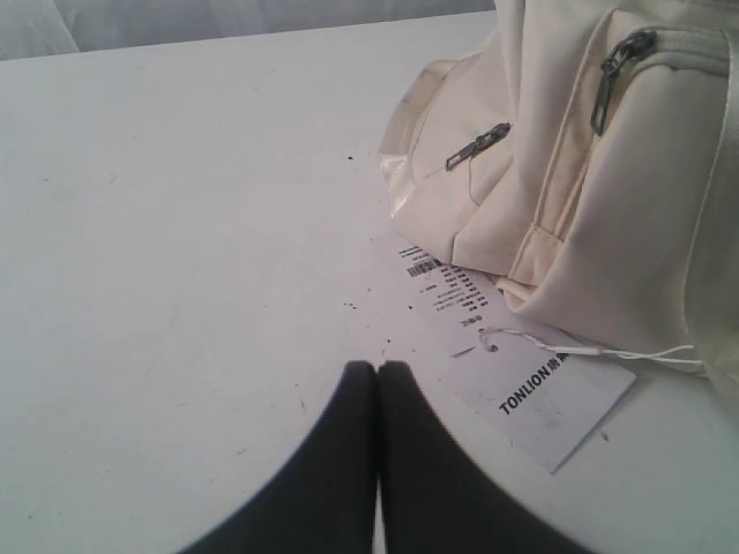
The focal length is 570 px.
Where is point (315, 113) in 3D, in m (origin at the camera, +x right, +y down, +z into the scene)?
(-0.047, -0.123, 0.507)

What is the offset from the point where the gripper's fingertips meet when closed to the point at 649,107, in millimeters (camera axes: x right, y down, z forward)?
(88, -78, 63)

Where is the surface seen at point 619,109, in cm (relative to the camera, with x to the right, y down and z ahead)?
(8.3, -4.7, 19.0)

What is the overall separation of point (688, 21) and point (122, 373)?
28.2cm

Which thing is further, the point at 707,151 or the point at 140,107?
the point at 140,107

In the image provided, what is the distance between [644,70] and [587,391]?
14.0 centimetres

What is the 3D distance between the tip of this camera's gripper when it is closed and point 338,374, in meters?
0.157

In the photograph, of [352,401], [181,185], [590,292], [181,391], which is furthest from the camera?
[181,185]

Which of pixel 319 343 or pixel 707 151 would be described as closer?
pixel 707 151

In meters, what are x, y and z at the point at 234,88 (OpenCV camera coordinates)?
(-0.134, -0.163, 0.570)

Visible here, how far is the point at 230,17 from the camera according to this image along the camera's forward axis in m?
0.726

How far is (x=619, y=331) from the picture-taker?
0.769 feet

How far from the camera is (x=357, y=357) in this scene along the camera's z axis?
0.922 feet

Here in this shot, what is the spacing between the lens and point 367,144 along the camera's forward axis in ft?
1.488

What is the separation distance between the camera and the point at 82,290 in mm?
340

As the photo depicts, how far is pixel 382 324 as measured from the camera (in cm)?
29.6

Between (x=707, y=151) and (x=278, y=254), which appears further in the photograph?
(x=278, y=254)

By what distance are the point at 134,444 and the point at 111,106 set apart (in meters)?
0.408

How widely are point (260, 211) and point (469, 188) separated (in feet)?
0.556

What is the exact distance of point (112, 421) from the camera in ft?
0.866

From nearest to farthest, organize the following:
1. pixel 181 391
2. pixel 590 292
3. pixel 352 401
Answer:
pixel 352 401, pixel 590 292, pixel 181 391

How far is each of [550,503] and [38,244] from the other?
1.139 ft

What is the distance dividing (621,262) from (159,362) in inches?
8.67

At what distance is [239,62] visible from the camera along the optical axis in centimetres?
63.0

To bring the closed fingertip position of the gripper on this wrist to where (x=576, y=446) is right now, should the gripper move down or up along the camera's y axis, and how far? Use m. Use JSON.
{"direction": "down", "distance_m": 0.048}

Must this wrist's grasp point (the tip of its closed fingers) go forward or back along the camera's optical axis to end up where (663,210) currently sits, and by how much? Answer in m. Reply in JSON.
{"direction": "forward", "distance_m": 0.072}

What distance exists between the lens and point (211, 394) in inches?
10.67
